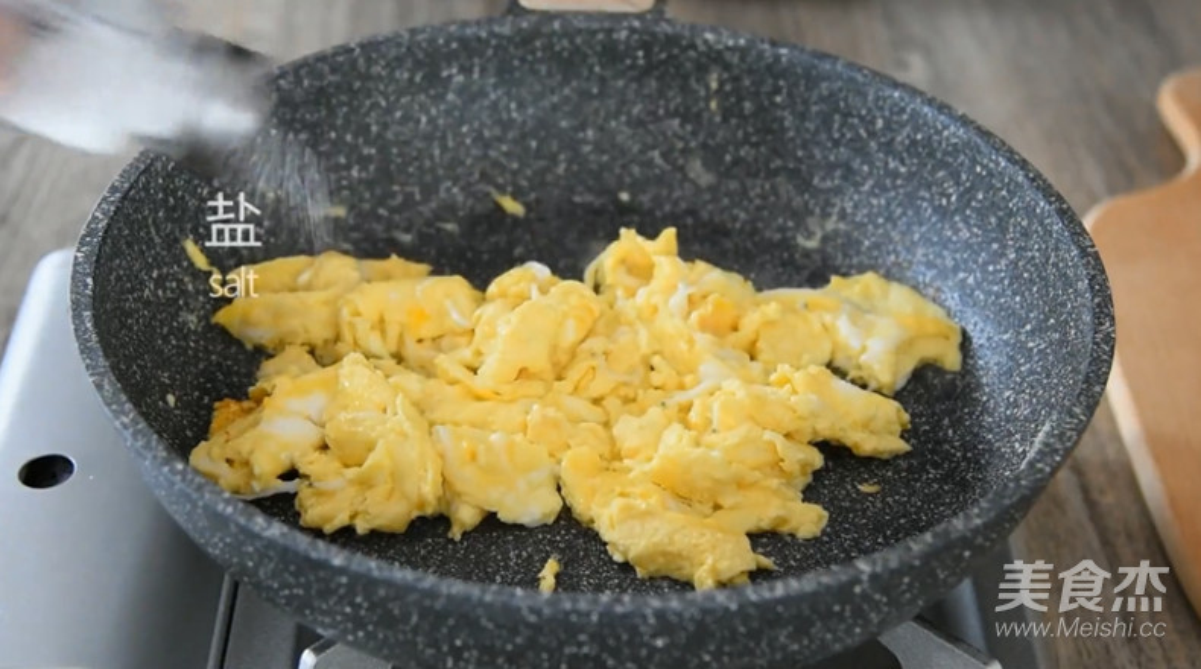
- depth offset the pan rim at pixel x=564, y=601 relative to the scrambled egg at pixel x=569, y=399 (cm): -13
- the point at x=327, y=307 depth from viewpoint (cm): 61
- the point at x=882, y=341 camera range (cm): 61
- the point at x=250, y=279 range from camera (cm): 62
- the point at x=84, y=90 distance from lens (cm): 53
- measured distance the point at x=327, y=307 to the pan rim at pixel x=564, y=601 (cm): 18
